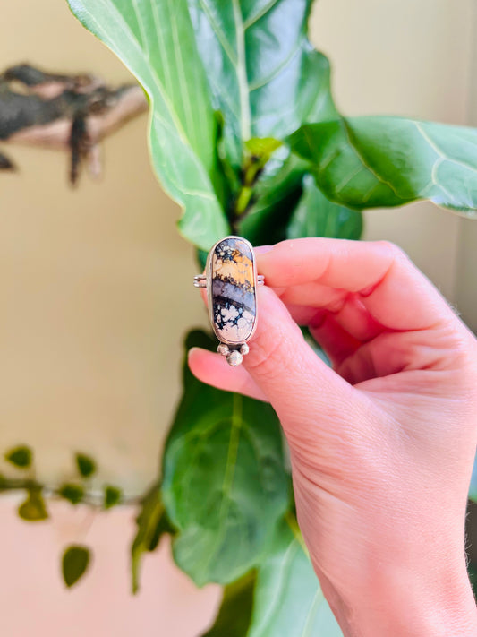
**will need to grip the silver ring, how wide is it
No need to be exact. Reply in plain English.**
For the silver ring, the width is 17 mm.

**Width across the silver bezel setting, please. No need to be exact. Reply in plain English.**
The silver bezel setting is approximately 14 mm in width.

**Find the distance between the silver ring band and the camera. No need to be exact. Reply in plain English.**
In camera coordinates, the silver ring band has a depth of 186 mm.

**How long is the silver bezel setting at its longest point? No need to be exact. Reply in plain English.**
The estimated length of the silver bezel setting is 32 mm.

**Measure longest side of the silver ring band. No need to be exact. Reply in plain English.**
The actual length of the silver ring band is close to 20 mm.

